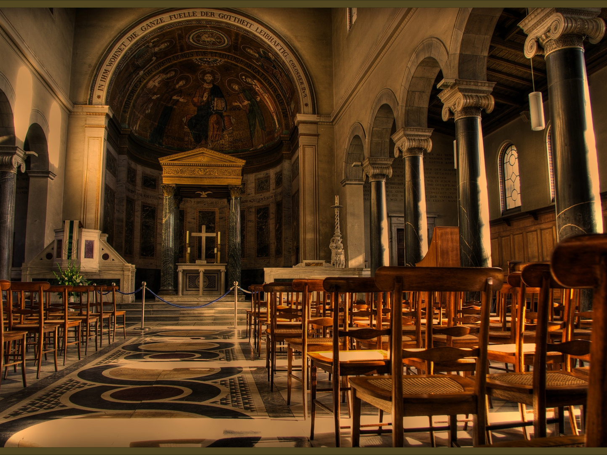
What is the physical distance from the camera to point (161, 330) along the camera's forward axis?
876 centimetres

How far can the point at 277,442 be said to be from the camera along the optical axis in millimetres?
2521

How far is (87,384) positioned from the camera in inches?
157

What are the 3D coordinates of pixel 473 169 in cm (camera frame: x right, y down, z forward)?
(252, -85, 681)

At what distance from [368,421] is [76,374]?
3.05m

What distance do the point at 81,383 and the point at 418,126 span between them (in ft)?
24.5

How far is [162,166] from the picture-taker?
14516mm

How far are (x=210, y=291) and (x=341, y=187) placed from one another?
5330 mm

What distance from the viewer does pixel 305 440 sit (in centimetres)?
257

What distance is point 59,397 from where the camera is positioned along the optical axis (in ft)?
11.5

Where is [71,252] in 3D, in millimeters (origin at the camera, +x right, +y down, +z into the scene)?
(-6002, 647, 11653)

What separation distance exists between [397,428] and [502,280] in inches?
27.9

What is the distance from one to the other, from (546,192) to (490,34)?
20.0ft

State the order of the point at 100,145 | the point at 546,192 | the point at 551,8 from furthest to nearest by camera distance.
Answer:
the point at 100,145 → the point at 546,192 → the point at 551,8

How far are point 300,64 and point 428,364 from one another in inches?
543

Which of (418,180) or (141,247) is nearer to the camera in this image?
(418,180)

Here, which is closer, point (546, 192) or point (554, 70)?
point (554, 70)

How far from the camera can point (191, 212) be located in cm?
1892

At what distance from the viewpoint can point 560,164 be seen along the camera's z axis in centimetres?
491

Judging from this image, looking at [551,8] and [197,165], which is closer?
[551,8]

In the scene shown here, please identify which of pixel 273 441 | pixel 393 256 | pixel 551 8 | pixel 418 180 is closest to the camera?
pixel 273 441

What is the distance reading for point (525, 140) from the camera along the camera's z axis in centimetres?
1238

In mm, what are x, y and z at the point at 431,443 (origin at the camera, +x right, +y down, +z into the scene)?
(672, 1131, 2397)
